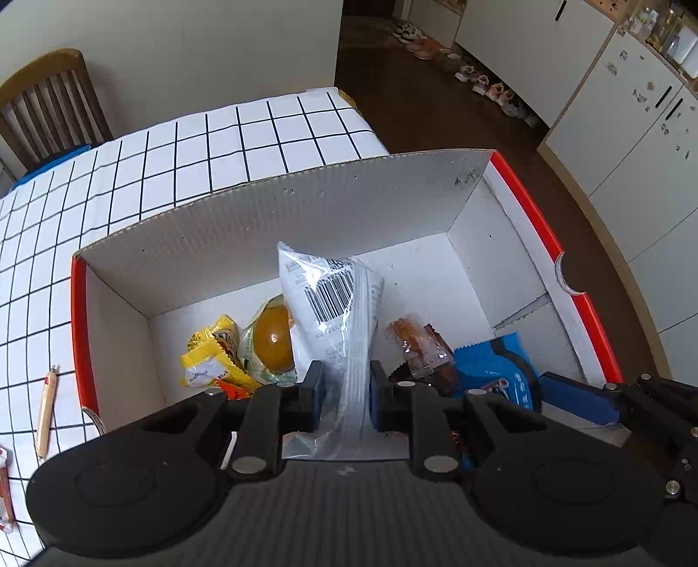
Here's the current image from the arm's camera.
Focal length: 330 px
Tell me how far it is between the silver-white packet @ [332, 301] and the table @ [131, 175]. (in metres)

Roughly 0.285 m.

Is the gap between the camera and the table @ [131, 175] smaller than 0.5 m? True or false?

True.

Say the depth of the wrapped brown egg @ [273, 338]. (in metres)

Roughly 0.200 m.

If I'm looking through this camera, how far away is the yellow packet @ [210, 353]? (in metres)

Roughly 0.180 m.

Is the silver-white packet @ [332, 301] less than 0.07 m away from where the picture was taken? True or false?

False.

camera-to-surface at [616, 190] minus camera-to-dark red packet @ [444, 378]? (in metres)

Roughly 0.895 m.

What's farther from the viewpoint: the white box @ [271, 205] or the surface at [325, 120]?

The surface at [325, 120].

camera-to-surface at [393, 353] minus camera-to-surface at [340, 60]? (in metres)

Roughly -1.409 m.

